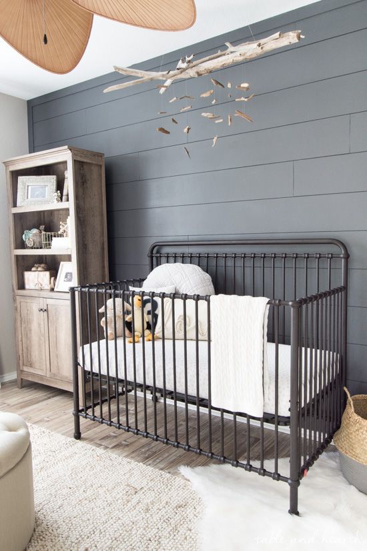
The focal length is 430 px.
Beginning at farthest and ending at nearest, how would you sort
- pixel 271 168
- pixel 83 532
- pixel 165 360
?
pixel 271 168
pixel 165 360
pixel 83 532

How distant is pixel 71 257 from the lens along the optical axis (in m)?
3.13

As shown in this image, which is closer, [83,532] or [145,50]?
[83,532]

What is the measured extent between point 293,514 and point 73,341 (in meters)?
1.40

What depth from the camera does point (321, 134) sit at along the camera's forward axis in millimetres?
2301

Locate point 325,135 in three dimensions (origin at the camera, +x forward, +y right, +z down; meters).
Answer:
(2.29, 0.75, -0.74)

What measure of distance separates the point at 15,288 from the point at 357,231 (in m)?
2.52

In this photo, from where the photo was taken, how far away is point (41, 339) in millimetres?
3234

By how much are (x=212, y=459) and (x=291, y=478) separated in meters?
0.57

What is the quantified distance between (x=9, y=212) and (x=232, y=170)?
1.78 meters

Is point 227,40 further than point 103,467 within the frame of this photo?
Yes

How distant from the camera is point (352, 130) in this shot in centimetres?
221

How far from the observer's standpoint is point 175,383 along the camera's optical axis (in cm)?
201

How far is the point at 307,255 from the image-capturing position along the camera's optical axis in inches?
90.9

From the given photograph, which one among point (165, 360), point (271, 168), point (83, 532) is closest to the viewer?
point (83, 532)

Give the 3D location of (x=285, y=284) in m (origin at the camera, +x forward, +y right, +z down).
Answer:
(2.47, 0.59, 0.05)

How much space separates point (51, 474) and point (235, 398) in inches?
39.6

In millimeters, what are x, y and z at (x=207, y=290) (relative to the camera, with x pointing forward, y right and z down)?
(2600, 143, 93)

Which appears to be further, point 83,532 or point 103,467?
point 103,467

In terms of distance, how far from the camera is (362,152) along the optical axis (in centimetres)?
219

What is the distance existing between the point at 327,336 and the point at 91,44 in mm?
2263

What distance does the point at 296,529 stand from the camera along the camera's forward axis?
1607 millimetres

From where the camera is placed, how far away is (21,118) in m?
3.71
